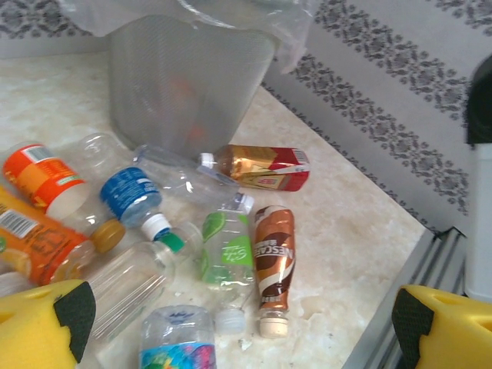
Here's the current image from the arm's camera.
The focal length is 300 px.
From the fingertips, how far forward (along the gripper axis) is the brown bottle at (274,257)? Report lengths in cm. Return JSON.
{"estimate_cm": 22.9}
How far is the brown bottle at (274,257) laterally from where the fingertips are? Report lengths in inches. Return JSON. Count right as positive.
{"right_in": 1.6}
